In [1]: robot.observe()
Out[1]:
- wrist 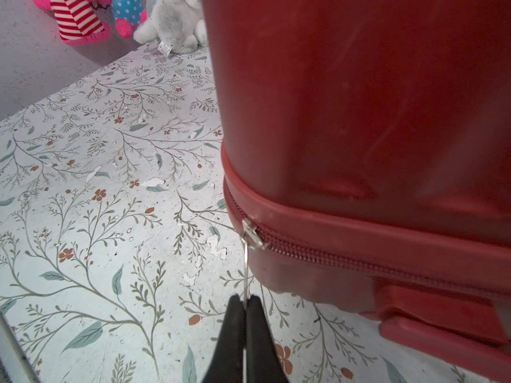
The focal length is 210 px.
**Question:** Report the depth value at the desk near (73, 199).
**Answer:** About 11 inches

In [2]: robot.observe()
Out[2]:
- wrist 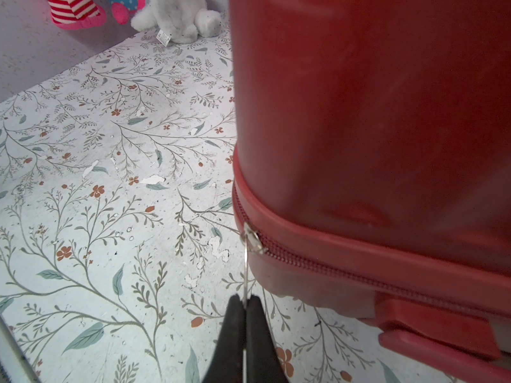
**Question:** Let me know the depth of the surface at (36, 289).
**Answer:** About 8 inches

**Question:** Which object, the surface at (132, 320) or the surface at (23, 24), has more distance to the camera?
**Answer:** The surface at (23, 24)

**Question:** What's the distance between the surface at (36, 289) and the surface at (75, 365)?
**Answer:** About 4 inches

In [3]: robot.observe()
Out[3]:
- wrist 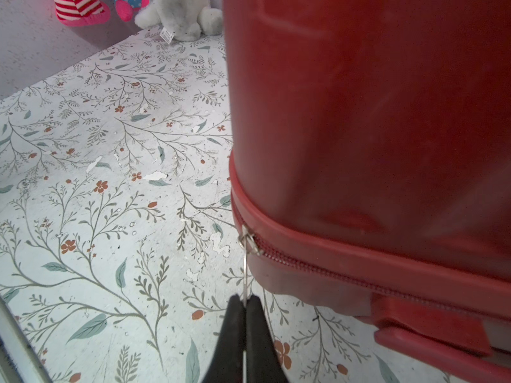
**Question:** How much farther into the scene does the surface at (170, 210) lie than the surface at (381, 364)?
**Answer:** About 3 inches

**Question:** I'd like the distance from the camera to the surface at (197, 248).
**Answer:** About 9 inches

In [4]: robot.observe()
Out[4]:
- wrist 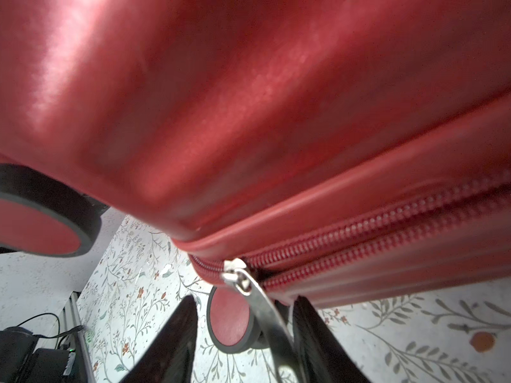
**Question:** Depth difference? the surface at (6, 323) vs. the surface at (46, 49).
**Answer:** About 21 inches

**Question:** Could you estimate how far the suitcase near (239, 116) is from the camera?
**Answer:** About 2 inches

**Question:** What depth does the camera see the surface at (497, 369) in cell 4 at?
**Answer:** About 4 inches

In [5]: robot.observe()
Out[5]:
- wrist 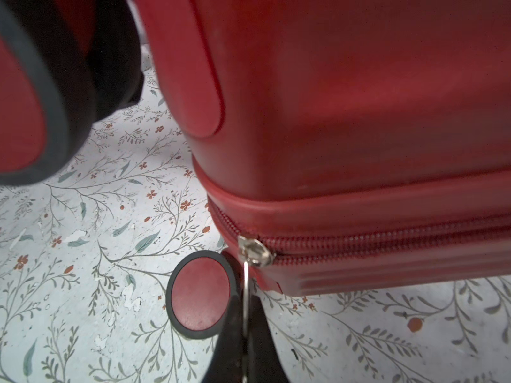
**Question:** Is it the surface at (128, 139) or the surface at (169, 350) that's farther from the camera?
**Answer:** The surface at (128, 139)

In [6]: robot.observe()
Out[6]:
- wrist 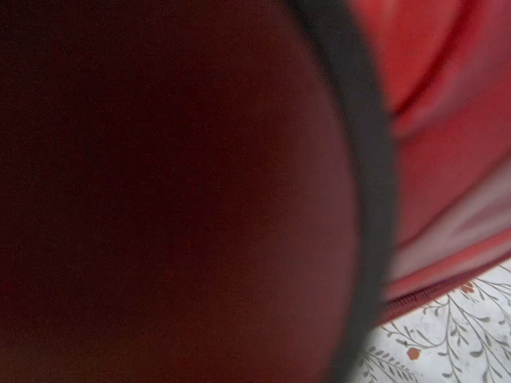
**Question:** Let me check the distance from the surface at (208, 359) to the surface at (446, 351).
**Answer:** About 9 inches

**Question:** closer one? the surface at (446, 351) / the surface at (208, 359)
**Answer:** The surface at (208, 359)

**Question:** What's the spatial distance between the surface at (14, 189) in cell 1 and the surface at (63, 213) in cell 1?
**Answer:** About 5 inches

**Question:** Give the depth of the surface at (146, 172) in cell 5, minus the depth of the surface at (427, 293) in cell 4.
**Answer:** 7 inches

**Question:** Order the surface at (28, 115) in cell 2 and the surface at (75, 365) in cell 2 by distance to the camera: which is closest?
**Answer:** The surface at (75, 365) in cell 2

